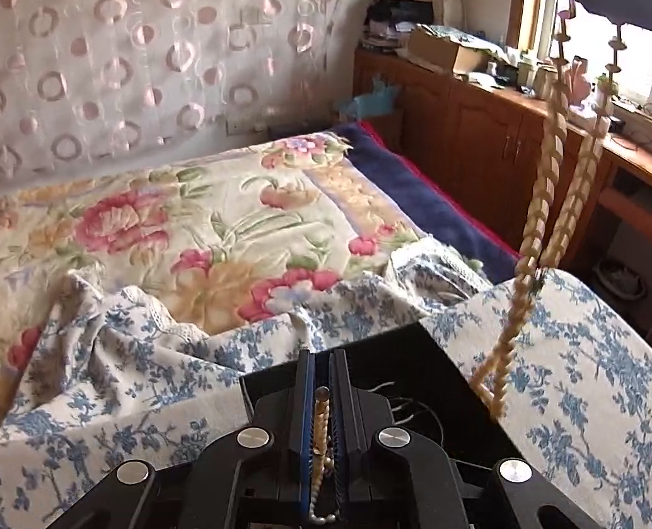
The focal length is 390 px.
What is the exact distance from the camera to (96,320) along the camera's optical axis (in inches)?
21.38

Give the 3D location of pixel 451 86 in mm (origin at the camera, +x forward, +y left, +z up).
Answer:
(1471, -537, 759)

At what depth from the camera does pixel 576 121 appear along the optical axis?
1.092 meters

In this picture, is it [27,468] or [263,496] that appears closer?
[263,496]

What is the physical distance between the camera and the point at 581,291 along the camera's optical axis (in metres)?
0.377

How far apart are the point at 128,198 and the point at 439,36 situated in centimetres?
141.5

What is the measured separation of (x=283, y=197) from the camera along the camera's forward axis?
3.418 feet

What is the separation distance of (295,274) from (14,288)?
66.2 cm

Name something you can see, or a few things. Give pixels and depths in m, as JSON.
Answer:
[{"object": "black tray", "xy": [443, 365], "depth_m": 0.239}]

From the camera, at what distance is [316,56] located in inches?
72.72

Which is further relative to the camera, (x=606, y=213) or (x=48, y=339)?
(x=606, y=213)

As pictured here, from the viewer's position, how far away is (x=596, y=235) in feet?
3.924

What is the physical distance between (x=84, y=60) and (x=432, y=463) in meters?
1.938

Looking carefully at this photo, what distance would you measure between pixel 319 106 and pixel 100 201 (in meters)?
1.392

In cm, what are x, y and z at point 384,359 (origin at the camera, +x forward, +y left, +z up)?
(26.4, -4.1, -6.6)

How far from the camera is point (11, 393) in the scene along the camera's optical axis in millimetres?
487

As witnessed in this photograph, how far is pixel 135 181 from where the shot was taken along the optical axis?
1076 mm

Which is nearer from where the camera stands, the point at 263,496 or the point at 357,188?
the point at 263,496
